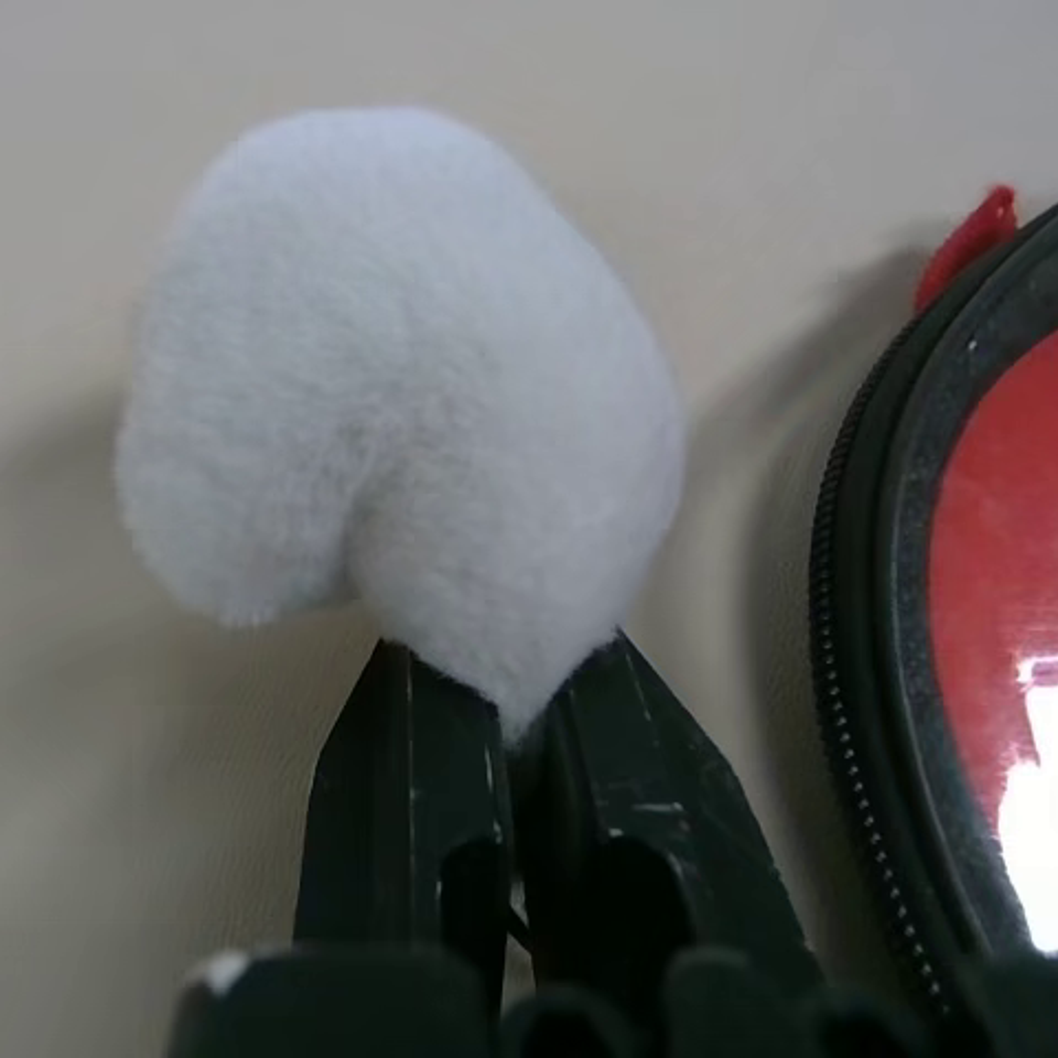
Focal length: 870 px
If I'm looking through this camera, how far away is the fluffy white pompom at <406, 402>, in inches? around 2.6 inches
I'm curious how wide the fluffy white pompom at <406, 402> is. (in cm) around 4.7 centimeters
